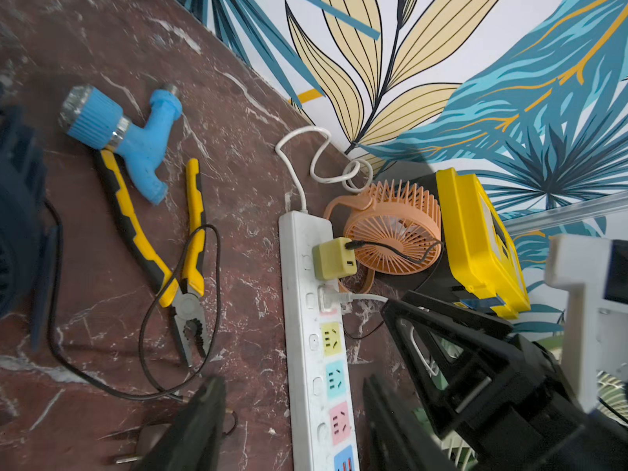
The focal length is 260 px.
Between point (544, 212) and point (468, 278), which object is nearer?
point (468, 278)

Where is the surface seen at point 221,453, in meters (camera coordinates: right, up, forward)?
(-0.081, -0.178, 0.224)

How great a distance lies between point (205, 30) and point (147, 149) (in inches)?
8.02

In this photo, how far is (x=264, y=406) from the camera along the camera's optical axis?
26.7 centimetres

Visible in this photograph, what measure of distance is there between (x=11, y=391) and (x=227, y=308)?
149mm

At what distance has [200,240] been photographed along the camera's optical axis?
23.5cm

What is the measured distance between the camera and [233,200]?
295 millimetres

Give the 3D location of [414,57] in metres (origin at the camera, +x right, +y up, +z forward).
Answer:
(0.143, 0.241, 0.393)

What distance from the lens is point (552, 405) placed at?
0.141 metres

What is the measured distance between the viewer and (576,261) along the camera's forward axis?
6.36 inches

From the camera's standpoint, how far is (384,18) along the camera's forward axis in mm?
347

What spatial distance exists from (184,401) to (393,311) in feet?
0.599

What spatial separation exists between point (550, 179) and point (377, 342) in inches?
21.67

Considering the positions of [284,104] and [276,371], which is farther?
[284,104]

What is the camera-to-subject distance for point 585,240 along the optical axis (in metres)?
0.160

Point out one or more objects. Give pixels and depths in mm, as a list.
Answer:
- pliers [195,253]: 228 mm

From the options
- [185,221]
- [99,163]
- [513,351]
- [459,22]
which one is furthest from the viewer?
[459,22]

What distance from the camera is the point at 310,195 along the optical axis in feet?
1.332
